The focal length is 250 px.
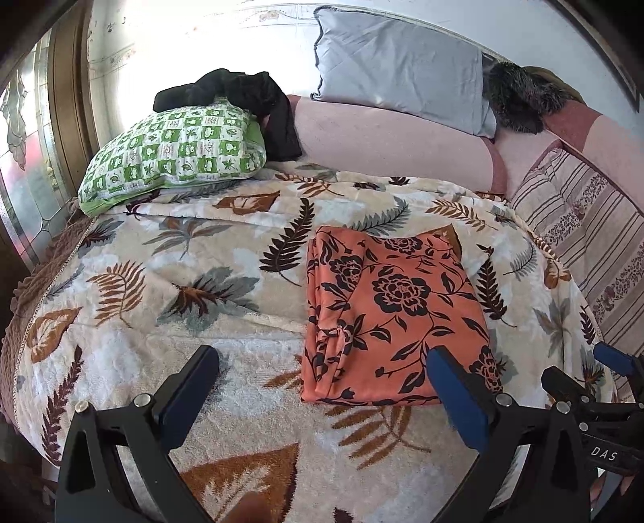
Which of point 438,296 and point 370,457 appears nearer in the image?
point 370,457

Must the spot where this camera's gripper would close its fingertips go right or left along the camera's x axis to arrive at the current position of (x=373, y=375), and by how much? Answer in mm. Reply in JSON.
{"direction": "right", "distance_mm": 51}

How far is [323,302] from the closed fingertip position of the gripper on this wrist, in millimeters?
141

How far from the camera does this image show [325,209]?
0.49 meters

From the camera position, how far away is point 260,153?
1.643ft

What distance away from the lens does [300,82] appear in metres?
0.62

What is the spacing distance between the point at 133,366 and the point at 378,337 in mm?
291

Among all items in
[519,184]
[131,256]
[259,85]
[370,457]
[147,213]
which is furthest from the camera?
[519,184]

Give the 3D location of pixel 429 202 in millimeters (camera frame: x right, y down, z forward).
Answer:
(273, -188, 559)

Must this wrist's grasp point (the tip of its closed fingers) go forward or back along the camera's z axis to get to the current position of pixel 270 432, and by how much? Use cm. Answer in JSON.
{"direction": "forward", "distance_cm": 7.5}

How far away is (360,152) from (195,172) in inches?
16.13

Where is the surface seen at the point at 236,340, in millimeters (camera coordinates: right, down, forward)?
(-102, 76, 277)

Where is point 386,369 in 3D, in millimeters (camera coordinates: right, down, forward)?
(65, 92, 228)

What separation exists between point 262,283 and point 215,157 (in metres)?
0.32

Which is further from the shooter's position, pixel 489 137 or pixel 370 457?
pixel 489 137

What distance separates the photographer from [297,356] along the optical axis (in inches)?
10.71

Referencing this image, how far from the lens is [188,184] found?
48.0cm

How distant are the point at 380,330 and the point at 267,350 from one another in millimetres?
130

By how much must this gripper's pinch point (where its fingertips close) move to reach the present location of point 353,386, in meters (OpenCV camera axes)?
(0.031, 0.068, 0.084)

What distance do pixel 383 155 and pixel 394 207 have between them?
0.17 meters

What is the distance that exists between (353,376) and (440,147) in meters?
0.67

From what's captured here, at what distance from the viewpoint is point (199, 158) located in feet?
1.43

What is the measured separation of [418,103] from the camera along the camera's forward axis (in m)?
0.57

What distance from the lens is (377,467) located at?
185 millimetres

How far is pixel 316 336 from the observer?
0.864 ft

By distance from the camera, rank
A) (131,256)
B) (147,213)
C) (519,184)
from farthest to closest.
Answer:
(519,184), (147,213), (131,256)

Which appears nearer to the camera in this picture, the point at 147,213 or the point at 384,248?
the point at 384,248
